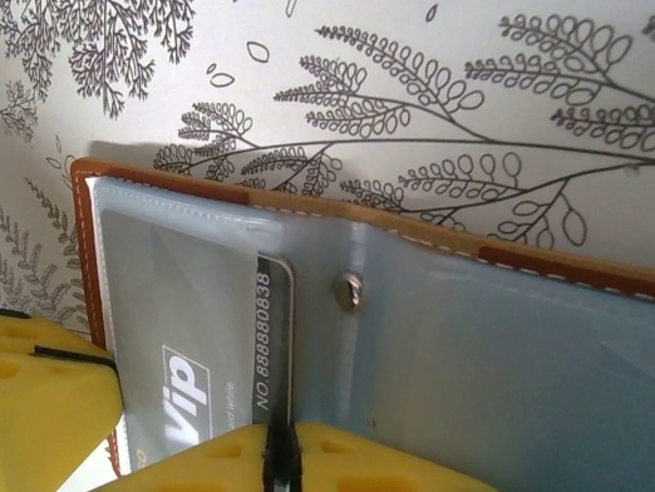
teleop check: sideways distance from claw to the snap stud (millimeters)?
right: 11 mm

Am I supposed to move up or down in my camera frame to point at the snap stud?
up

